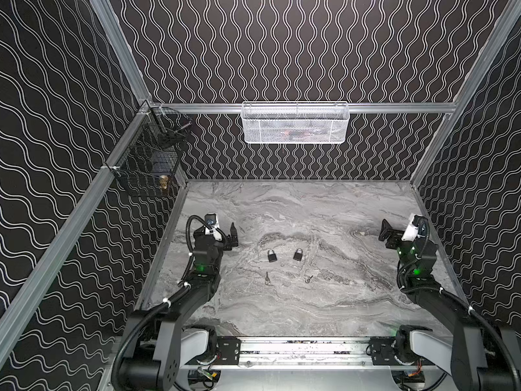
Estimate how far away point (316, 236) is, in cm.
102.2
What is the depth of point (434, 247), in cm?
65.6
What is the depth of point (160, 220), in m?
1.070
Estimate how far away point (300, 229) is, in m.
1.055
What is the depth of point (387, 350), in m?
0.755
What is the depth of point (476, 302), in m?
0.860
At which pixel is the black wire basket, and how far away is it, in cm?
(150, 160), 92.0 cm
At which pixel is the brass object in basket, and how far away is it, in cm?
(163, 179), 82.0 cm
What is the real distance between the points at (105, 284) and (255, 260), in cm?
47.8
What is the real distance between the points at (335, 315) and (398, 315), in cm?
21.3
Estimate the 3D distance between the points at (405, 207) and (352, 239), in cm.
32.7
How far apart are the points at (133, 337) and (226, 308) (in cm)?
46.2
